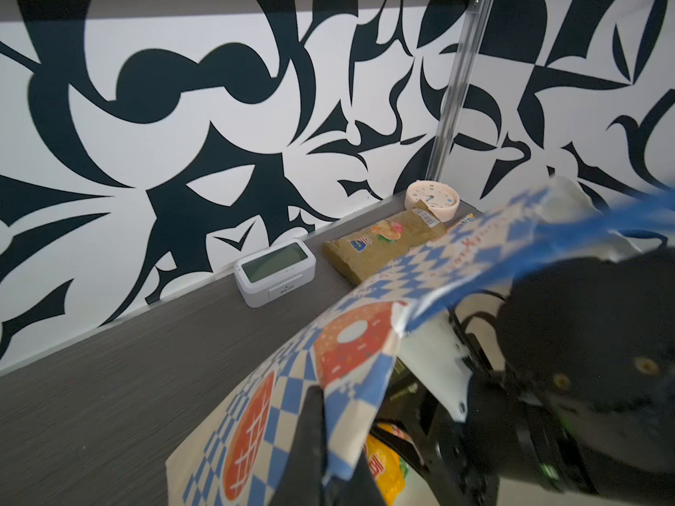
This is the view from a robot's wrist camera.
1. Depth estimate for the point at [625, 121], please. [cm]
55.7 centimetres
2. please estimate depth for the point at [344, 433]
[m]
0.070 metres
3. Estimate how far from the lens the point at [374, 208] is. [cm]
78.4 centimetres
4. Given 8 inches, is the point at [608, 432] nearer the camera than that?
yes
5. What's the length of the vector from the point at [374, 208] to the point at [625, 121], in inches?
20.0 inches
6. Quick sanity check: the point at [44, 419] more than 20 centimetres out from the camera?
yes
